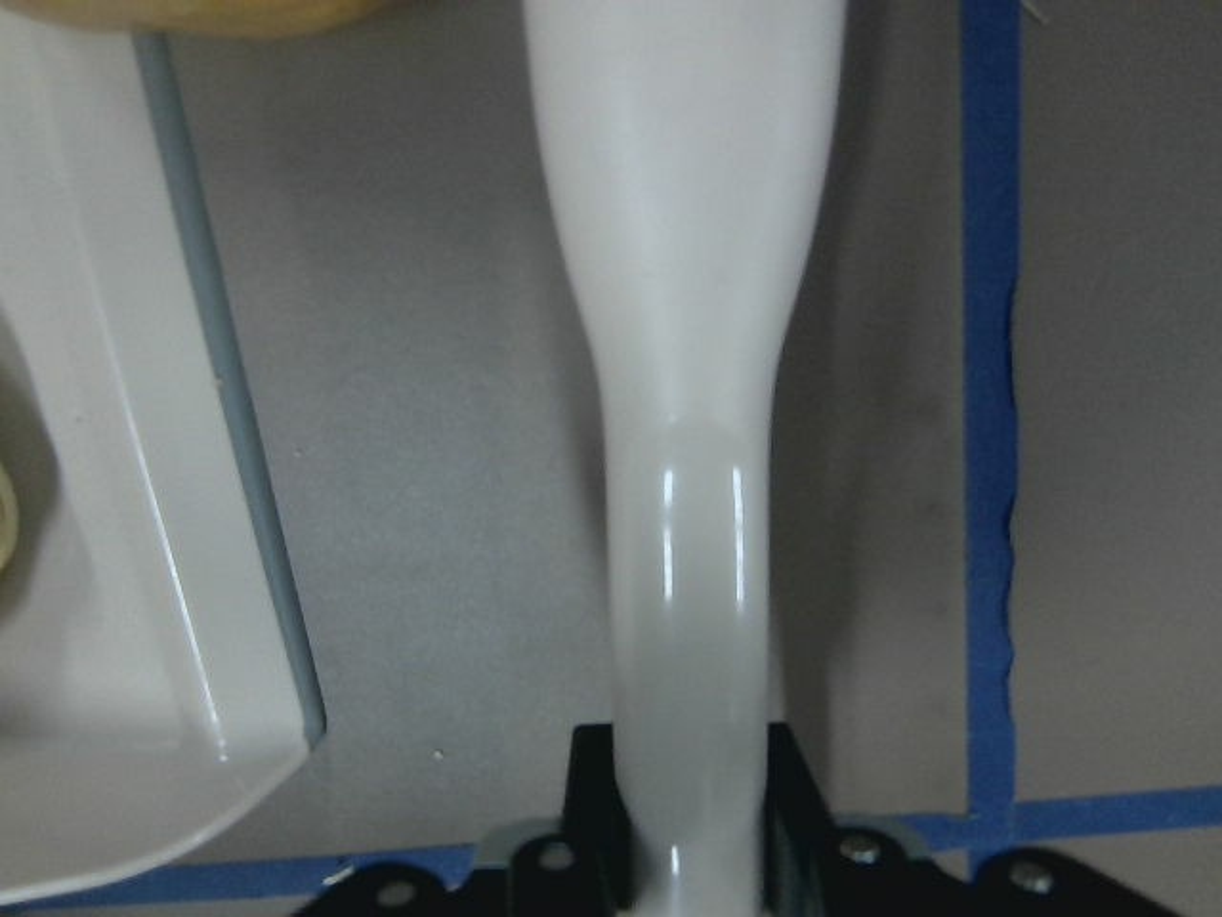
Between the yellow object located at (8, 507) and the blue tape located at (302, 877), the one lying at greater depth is the blue tape.
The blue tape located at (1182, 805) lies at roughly 186 mm from the camera.
